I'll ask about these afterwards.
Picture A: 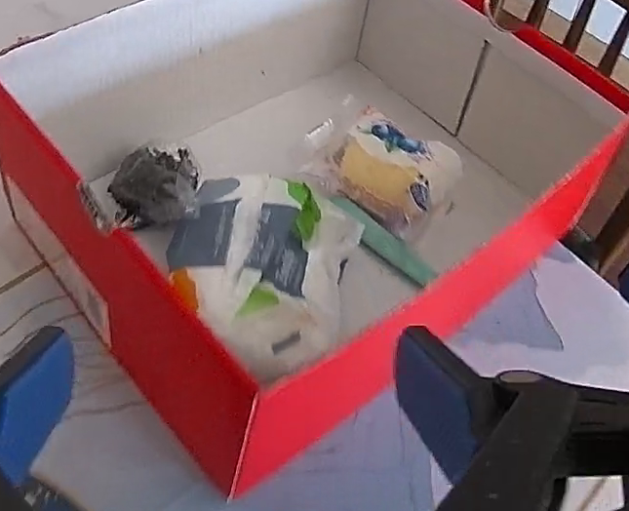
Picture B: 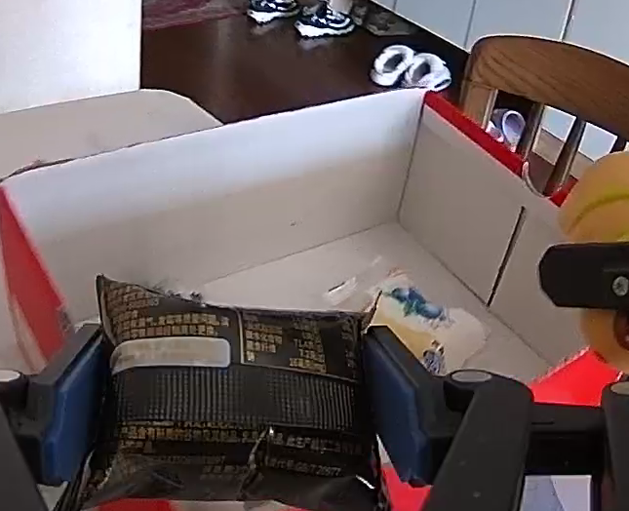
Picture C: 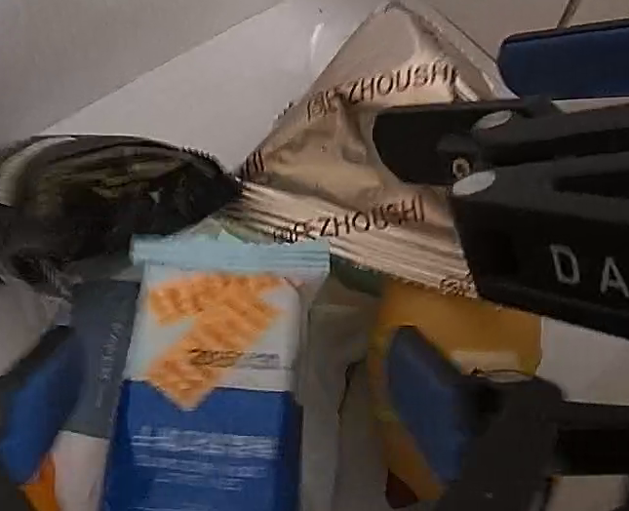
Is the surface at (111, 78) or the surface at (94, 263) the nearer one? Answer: The surface at (94, 263).
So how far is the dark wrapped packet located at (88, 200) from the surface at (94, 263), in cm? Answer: About 1.6 cm.
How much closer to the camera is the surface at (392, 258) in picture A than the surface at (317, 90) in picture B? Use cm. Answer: 189.9 cm.
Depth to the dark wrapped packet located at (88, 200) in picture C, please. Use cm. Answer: About 17.1 cm.
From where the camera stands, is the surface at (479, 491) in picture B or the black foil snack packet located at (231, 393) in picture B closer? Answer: The surface at (479, 491) in picture B.
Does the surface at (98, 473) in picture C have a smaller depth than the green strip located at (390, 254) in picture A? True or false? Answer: True.
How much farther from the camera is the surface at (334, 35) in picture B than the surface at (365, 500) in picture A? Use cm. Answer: 228.4 cm.
